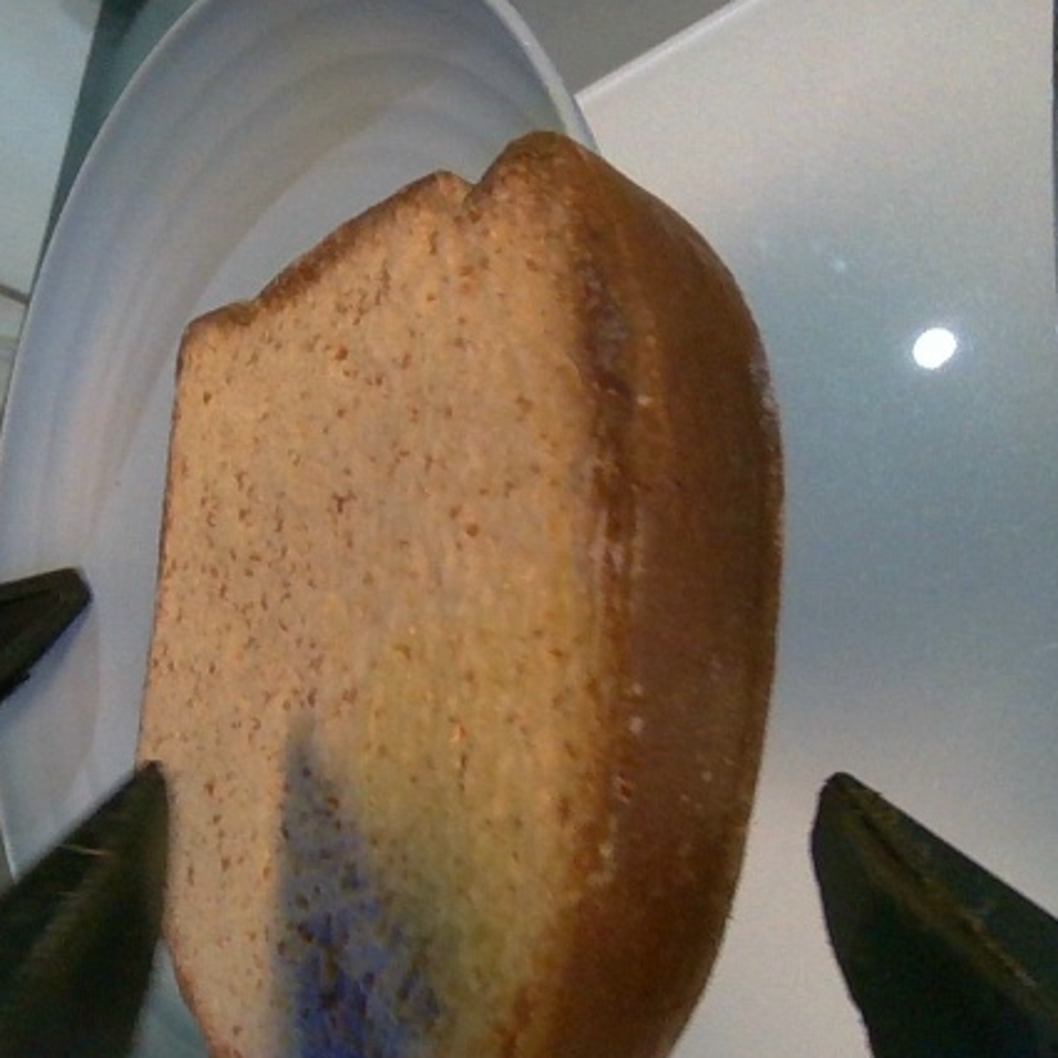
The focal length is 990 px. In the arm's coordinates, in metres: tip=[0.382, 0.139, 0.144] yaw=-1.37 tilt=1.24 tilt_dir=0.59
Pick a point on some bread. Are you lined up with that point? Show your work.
Bread: at (458, 622)
Spot straight below the gripper: (485, 804)
Error right in the picture ≈ 0.011 m, after correcting for the viewing angle (in raw pixels, the point is left of the landing spot)
Error up in the picture ≈ 0.012 m
Picture right, in the arm's axes = (cos(yaw), sin(yaw)) = (cos(-1.37), sin(-1.37)) = (0.199, -0.980)
Picture up, in the arm's axes = (-sin(yaw), cos(yaw)) = (0.980, 0.199)
Move = error right × picture right + error up × picture up = 0.011 × (0.199, -0.980) + 0.012 × (0.980, 0.199) = (0.014, -0.008) m
New position = tip + move = (0.382, 0.139) + (0.014, -0.008) = (0.396, 0.131) m
Distance to move = √(0.014² + (-0.008)²) = 0.016 m
Lined up (within 0.02 m)? 0.016 < 0.02, so yes
